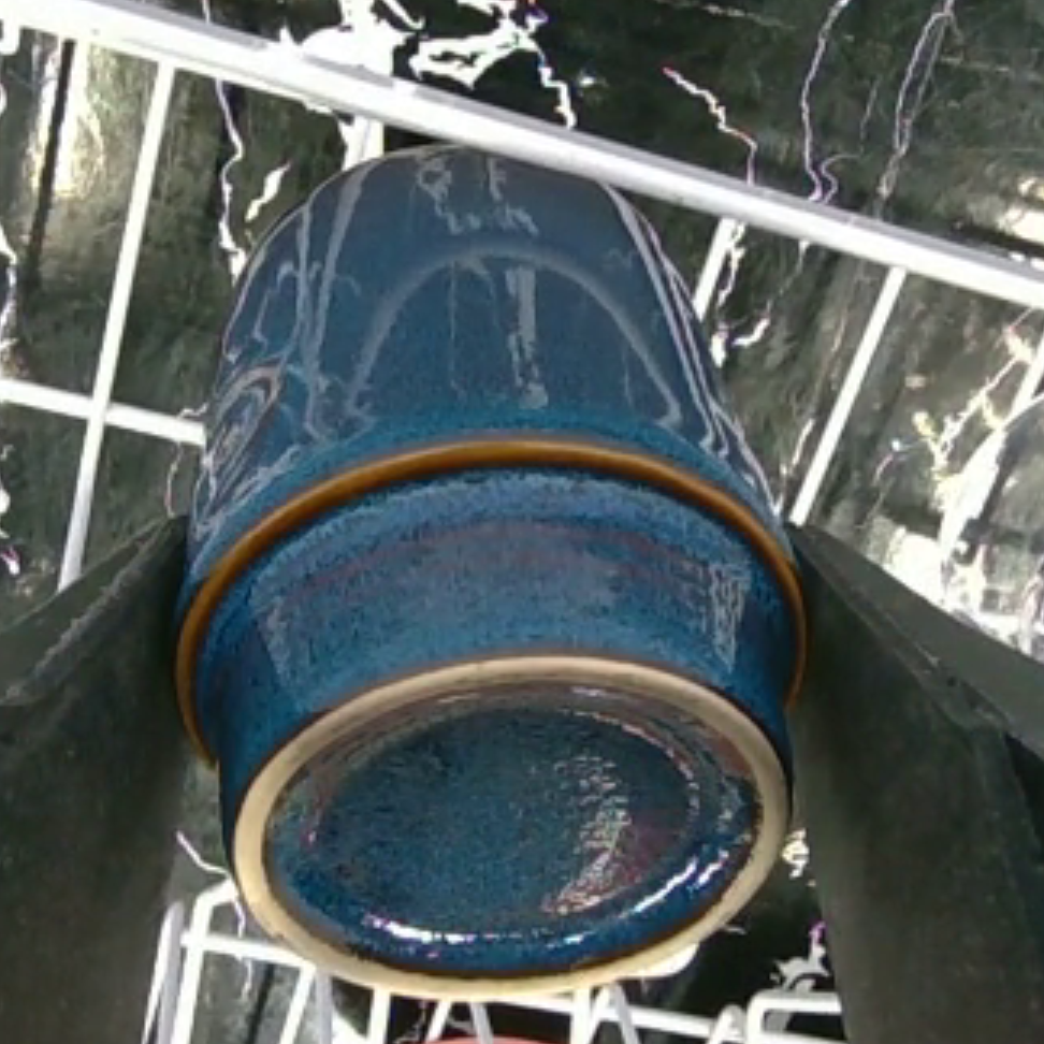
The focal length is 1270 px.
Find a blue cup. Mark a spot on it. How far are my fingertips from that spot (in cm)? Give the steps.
Where the fingertips would meet: at (490, 555), depth ~ 14.9 cm
Blue cup: at (488, 649), depth ~ 9.9 cm
Forward = object depth - fingertip depth = 9.9 - 14.9 = -5.0 cm
Right of the fingertips ~ 0.0 cm
Down from the fingertips ~ 0.1 cm
Straight-line distance = sqrt(forward**2 + right**2 + down**2) = sqrt((-5.0)**2 + 0.0**2 + 0.1**2) = 5.0 cm
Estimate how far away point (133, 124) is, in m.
0.217
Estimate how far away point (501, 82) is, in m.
0.216
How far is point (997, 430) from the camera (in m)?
0.242
